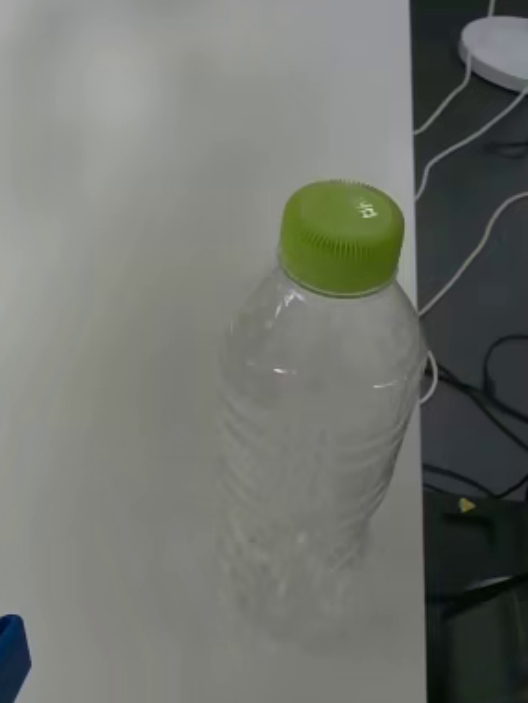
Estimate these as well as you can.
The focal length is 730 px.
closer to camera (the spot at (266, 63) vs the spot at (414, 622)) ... The spot at (414, 622).
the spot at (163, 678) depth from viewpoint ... 29.8 centimetres.
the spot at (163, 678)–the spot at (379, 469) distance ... 14.7 centimetres.
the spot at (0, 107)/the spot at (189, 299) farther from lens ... The spot at (0, 107).
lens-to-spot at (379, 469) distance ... 22.9 centimetres.
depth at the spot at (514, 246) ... 174.6 centimetres.
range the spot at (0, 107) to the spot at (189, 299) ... 26.6 centimetres.
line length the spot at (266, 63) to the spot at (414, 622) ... 53.7 centimetres.
